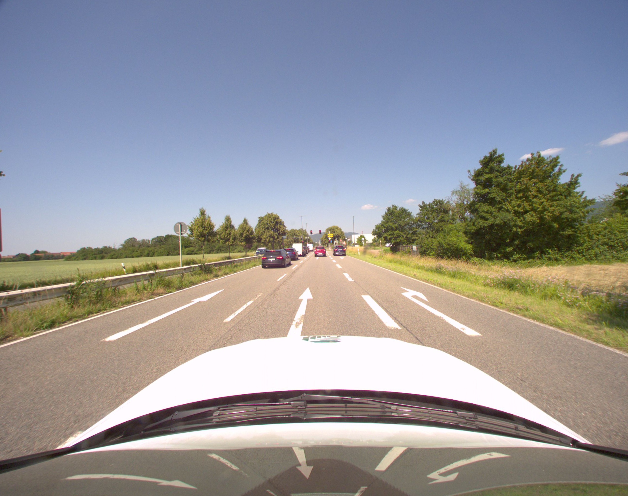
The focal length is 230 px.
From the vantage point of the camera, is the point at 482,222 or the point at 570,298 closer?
the point at 570,298

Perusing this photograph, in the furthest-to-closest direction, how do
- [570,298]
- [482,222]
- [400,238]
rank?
[400,238], [482,222], [570,298]

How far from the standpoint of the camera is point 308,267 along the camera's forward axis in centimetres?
1793

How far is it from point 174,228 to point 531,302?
1306cm

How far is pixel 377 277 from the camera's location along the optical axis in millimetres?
11314

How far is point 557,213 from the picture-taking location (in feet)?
64.2

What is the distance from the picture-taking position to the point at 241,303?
6.48 metres

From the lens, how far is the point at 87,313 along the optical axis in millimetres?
5656

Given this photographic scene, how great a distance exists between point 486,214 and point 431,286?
16.9 metres

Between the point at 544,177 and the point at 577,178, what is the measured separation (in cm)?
272

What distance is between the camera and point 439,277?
10.5m

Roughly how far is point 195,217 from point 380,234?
113 feet

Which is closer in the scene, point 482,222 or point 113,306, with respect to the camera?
point 113,306

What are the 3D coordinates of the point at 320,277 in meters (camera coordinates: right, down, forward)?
(0.10, 1.52, 11.60)

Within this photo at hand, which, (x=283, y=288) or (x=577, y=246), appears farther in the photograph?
(x=577, y=246)

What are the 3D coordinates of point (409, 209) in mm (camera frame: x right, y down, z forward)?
(16816, -6736, 43168)

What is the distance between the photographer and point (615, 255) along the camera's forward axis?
21.1 meters

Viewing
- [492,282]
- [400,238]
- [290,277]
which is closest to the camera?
[492,282]

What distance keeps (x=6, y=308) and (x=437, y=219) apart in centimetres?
4850

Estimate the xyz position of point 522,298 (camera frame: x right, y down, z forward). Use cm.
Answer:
(549, 139, 634)

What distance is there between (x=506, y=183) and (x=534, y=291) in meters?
19.1

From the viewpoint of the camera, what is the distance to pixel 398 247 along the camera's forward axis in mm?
43743

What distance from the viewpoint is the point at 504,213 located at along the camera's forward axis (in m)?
20.9
